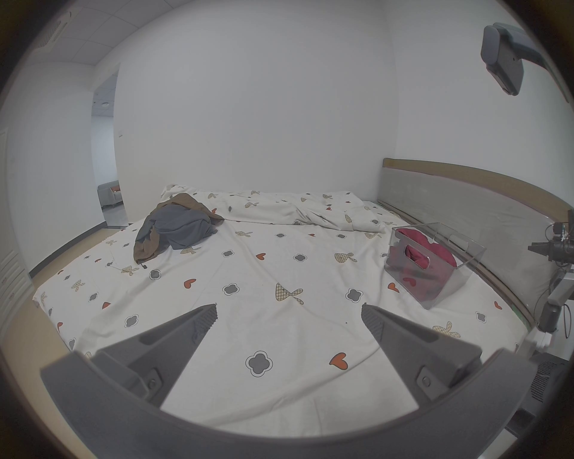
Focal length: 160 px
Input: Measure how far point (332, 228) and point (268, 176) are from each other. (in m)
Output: Close to 0.773 metres.
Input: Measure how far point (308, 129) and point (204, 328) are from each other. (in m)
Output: Close to 1.369 metres.
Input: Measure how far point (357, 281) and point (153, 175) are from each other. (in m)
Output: Close to 1.910 metres.
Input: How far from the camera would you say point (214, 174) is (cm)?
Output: Point (214, 174) sits about 125.2 centimetres away.
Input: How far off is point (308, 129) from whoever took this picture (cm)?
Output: Roughly 110.7 centimetres.
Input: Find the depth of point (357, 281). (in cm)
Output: It's about 42.2 centimetres away.
